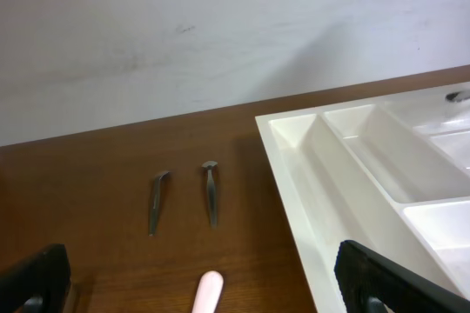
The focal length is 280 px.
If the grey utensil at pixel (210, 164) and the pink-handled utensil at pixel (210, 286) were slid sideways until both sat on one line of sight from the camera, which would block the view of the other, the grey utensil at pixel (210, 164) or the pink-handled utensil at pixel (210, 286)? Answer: The pink-handled utensil
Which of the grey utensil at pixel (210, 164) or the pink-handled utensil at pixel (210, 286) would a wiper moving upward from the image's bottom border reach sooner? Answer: The pink-handled utensil
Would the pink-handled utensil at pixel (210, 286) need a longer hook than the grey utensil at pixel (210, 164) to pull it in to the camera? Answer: No
